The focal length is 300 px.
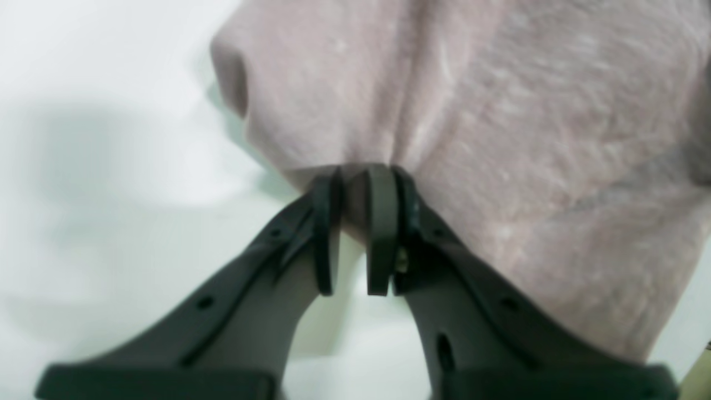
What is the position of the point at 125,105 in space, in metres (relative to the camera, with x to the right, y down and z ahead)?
(-0.083, -0.034, 0.104)

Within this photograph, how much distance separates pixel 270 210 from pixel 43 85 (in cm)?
8.7

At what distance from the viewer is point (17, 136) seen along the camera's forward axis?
0.10m

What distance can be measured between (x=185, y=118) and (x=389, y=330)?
116mm

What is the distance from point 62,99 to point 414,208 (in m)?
0.13

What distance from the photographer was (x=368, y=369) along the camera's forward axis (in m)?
0.14

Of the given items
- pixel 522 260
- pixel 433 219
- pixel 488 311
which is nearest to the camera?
pixel 488 311

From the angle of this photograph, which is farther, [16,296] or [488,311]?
[16,296]

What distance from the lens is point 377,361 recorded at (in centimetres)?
13.4

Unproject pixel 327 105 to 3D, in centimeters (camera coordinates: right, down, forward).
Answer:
(-1.2, -3.5, 11.0)

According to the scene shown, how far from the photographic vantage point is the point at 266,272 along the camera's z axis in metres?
0.07

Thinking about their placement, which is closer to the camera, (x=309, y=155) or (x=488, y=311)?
(x=488, y=311)

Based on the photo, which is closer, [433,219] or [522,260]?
[433,219]

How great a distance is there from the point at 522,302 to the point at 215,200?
105mm

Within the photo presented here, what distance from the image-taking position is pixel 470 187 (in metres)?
0.12

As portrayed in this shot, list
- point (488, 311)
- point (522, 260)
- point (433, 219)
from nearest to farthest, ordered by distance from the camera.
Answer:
point (488, 311), point (433, 219), point (522, 260)

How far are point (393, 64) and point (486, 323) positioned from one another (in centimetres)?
9.4

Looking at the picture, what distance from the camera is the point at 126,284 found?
0.12m

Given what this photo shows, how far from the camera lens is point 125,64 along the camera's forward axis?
4.02 inches

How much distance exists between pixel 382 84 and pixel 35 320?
0.17 m

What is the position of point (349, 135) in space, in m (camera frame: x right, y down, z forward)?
(-0.005, -0.025, 0.113)

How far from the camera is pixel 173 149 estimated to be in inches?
4.28

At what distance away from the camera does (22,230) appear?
0.371 feet
